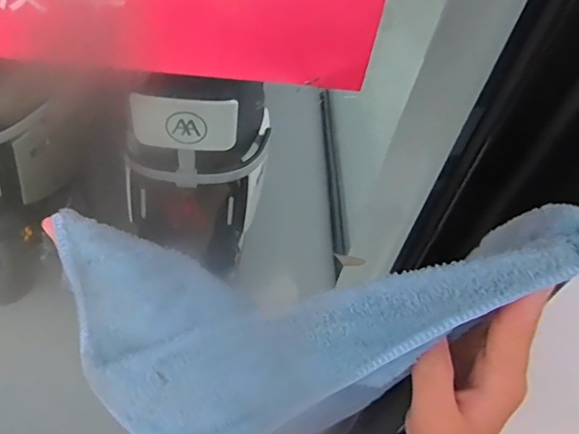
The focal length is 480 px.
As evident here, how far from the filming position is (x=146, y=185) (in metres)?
1.125

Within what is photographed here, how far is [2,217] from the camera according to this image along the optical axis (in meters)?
1.260

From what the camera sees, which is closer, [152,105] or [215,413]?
[215,413]

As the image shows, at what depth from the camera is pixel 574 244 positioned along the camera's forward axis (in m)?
0.244

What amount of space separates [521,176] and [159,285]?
1.063 feet

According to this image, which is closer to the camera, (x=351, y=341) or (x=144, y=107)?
(x=351, y=341)

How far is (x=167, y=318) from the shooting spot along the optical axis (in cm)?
26.2

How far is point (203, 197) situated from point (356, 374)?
0.881 meters

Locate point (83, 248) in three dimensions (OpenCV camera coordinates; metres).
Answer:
(-0.113, 0.017, 0.258)

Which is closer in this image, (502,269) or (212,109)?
(502,269)

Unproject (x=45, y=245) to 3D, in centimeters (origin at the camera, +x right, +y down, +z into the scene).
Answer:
(-74.9, 8.6, 142.9)

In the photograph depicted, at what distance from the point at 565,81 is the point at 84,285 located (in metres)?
0.366

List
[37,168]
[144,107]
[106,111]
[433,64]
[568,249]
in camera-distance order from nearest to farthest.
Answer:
[568,249]
[433,64]
[144,107]
[37,168]
[106,111]

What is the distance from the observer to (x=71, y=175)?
1.441 metres

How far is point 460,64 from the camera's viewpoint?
595mm

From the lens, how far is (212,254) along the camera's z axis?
1165 millimetres

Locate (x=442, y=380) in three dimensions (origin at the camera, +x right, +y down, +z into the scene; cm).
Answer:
(8.7, 9.3, 28.1)

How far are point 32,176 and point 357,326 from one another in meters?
1.201

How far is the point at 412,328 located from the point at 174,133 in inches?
31.14

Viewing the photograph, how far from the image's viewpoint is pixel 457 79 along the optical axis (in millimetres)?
610

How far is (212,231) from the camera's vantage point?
114.7 cm

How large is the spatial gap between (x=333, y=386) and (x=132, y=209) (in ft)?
3.356

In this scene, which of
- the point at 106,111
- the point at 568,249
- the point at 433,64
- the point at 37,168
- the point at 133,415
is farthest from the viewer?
the point at 106,111
